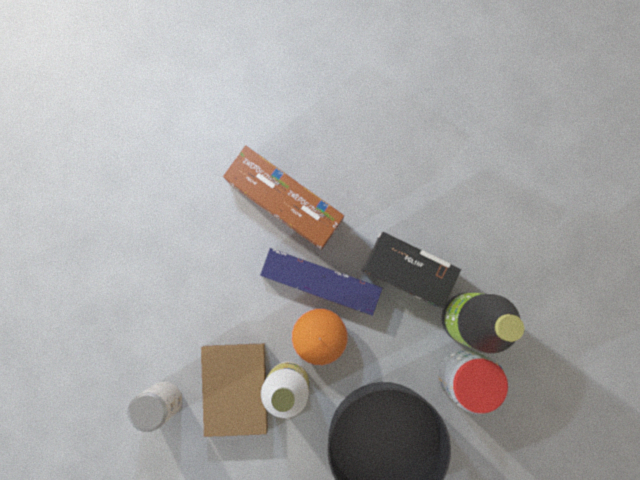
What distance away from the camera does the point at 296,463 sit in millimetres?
1284

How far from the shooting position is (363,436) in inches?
50.48

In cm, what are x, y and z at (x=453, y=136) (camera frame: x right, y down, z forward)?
(20.1, -15.6, 130.9)

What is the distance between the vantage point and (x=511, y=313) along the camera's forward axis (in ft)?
3.528

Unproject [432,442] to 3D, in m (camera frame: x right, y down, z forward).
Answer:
(0.166, 0.299, 1.282)

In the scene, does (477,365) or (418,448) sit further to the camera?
(418,448)

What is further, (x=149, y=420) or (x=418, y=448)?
(x=418, y=448)

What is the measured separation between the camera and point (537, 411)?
128.8cm

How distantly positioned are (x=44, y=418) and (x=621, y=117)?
97.4cm

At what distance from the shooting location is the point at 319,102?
51.65 inches

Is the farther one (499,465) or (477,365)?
(499,465)

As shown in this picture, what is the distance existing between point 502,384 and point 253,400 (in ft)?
1.166

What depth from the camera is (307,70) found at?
1.315m

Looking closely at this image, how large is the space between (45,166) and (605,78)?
856 mm

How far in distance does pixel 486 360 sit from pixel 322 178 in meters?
0.367

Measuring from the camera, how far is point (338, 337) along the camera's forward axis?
4.025 feet

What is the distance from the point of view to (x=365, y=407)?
1.284 meters
